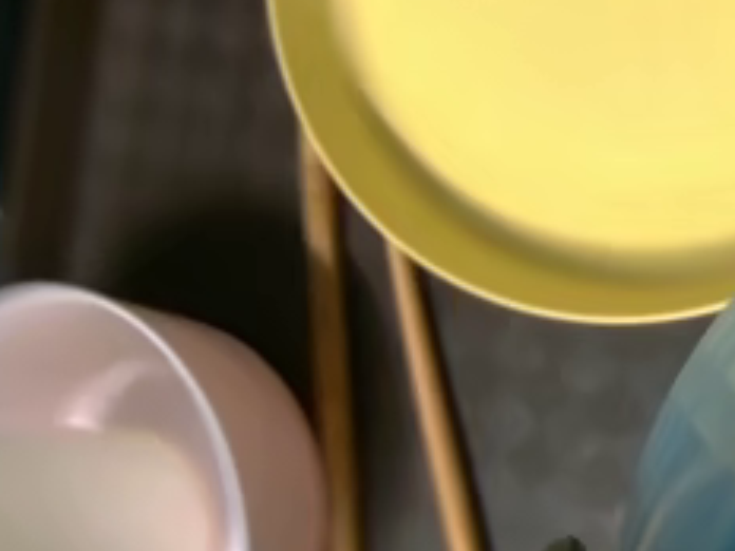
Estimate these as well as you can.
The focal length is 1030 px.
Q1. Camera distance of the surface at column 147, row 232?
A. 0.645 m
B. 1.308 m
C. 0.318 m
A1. C. 0.318 m

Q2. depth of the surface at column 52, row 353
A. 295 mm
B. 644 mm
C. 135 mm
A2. A. 295 mm

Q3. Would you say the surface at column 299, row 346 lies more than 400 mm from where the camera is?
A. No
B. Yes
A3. A. No

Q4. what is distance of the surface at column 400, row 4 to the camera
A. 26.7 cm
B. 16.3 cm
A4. A. 26.7 cm

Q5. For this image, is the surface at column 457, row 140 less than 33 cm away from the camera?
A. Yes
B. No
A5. A. Yes

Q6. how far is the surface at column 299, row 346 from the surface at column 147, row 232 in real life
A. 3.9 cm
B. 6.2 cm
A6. B. 6.2 cm

